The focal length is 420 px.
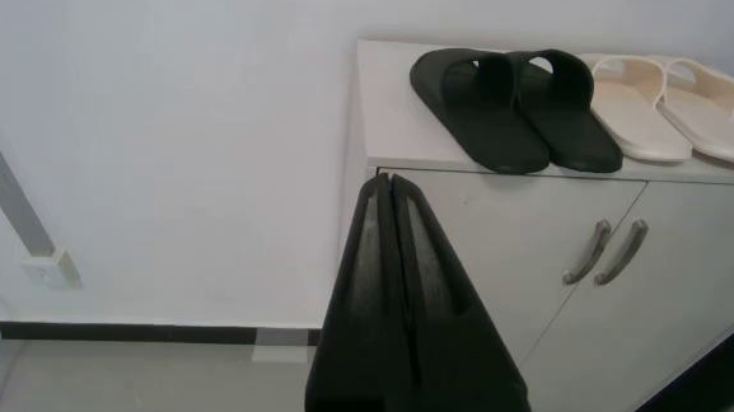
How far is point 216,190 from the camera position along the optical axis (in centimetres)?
73.9

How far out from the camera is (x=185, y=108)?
0.638 m

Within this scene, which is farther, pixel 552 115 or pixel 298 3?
pixel 298 3

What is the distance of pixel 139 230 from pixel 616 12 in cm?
90.4

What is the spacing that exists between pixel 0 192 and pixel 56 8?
364 millimetres

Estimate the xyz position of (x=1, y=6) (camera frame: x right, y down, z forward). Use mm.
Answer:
(-497, -271, 531)

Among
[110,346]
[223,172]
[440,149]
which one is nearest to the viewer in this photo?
[440,149]

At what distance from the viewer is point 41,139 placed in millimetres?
647

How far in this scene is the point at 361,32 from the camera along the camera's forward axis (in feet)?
1.948

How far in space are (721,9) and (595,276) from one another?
1.591 ft

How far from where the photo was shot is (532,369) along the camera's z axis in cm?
65.1

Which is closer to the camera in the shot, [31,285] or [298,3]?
[298,3]

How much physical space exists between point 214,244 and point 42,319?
51.3cm

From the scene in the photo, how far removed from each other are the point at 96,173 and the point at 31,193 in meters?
0.138

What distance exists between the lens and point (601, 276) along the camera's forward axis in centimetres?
49.2

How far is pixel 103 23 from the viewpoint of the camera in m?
0.553

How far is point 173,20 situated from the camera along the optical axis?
0.560 metres

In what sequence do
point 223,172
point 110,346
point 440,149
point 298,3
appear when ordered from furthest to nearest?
1. point 110,346
2. point 223,172
3. point 298,3
4. point 440,149

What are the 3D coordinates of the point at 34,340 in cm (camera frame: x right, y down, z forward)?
(-82.4, 33.3, 97.0)

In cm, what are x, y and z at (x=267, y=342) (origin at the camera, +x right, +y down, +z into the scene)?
(-25.9, 35.1, 104.1)

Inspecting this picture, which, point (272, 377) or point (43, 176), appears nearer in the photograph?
point (43, 176)

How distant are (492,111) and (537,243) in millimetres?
152

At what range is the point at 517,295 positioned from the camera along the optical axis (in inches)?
20.12
